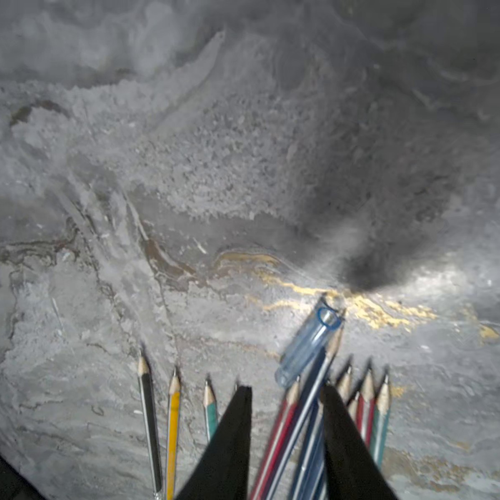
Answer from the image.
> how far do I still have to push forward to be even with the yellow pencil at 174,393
The yellow pencil at 174,393: 5.8 cm.
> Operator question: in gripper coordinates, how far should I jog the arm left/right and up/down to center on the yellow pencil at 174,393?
The gripper should go 7.6 cm left and 7.2 cm down.
